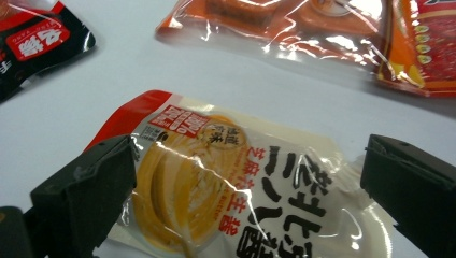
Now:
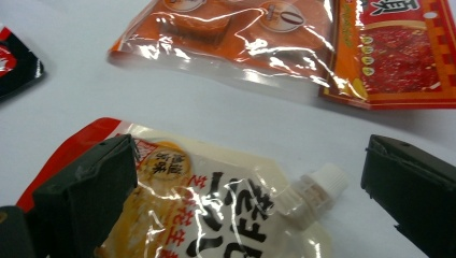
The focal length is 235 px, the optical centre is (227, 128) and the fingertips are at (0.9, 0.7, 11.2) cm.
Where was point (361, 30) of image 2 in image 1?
[415, 18]
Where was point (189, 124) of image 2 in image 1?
[239, 101]
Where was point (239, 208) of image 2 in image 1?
[297, 181]
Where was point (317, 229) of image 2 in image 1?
[377, 209]
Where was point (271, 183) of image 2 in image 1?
[328, 160]
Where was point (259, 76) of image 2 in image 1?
[309, 59]
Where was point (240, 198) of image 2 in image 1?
[298, 172]
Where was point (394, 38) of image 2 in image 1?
[452, 27]
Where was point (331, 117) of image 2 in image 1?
[384, 103]
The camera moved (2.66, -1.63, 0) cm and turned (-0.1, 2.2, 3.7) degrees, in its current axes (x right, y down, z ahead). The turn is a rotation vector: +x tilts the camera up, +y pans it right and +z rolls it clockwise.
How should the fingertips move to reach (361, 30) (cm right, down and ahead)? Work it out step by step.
Match in image 1: (415, 18)
Lens distortion: small
With the camera's turn undone = (415, 18) rotated by (0.1, -2.2, -3.7) degrees = (394, 9)
Disparity in x = 394 - 361 = 33 px
Pixels from centre = 394 - 227 = 167 px
Depth = (focal length · move right - pixels from centre · move ahead) / disparity = (235 · 2.66 - 167 · 0) / 33 = (625.1 - 0) / 33 = 625.1 / 33 = 18.9 cm
Right of the camera ≈ 10.9 cm
Down from the camera ≈ -8.0 cm
From the fingertips = (right, down, depth) - fingertips = (10.9, -8.0, 18.9) - (0.9, 0.7, 11.2) = (10.0, -8.7, 7.7) cm
Between the fingers? no
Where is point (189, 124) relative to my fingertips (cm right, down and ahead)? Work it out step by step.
Match in image 1: (239, 101)
Lens distortion: small
With the camera's turn undone = (239, 101) rotated by (0.1, -2.2, -3.7) degrees = (228, 100)
Disparity in x = 228 - 189 = 39 px
Pixels from centre = 228 - 227 = 1 px
Depth = (focal length · move right - pixels from centre · move ahead) / disparity = (235 · 2.66 - 1 · 0) / 39 = (625.1 - 0) / 39 = 625.1 / 39 = 16.0 cm
Right of the camera = (x - centre x) · depth / focal length = (189 - 227) · 16.0 / 235 = -2.6 cm
Down from the camera = (y - centre y) · depth / focal length = (124 - 128) · 16.0 / 235 = -0.3 cm
From the fingertips = (right, down, depth) - fingertips = (-2.6, -0.3, 16.0) - (0.9, 0.7, 11.2) = (-3.5, -1.0, 4.8) cm
Between the fingers? no
